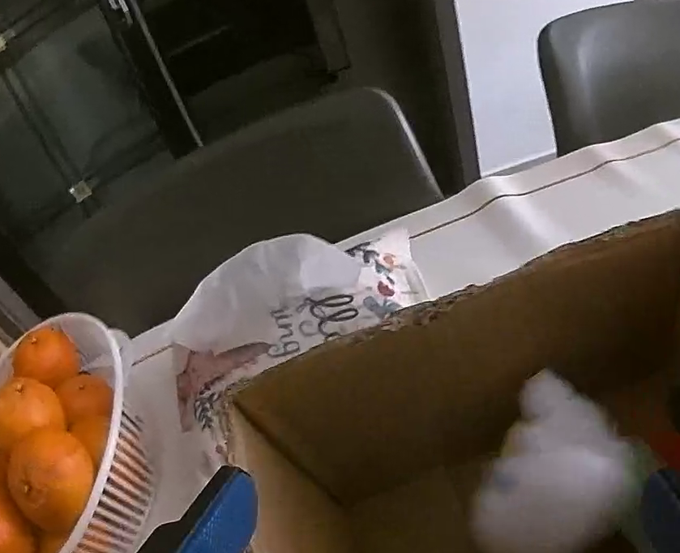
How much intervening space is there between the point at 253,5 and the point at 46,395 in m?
1.263

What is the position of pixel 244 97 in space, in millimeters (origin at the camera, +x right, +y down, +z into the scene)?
(-310, -545, 1448)

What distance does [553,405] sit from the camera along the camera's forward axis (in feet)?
0.704

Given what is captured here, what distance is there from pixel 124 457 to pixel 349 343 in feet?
0.756

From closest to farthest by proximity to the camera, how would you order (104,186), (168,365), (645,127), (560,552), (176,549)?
(176,549) < (560,552) < (168,365) < (645,127) < (104,186)

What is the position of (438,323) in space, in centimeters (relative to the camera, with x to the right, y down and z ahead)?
(3.8, 1.8, 19.0)

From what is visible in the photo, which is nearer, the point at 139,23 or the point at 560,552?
the point at 560,552

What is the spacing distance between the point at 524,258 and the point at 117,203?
0.379 metres

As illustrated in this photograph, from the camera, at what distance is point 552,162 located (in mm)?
466

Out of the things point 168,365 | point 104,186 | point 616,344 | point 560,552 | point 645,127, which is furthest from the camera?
point 104,186

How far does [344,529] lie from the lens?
0.259 meters

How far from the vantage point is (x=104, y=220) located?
44.7 centimetres

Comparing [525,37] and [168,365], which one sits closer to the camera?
[168,365]

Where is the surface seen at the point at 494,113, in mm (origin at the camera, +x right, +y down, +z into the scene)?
(433, -491, 1364)

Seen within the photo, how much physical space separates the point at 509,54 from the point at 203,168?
112.3 cm

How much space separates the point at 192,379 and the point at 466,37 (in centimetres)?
117.7

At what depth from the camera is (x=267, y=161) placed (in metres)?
0.447

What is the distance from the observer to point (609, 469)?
6.97 inches

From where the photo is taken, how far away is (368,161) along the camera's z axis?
45.5cm

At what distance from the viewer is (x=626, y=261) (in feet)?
0.616

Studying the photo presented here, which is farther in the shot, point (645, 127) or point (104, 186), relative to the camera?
point (104, 186)

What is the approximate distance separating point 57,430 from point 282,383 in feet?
0.686

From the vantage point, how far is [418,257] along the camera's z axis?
0.429 meters
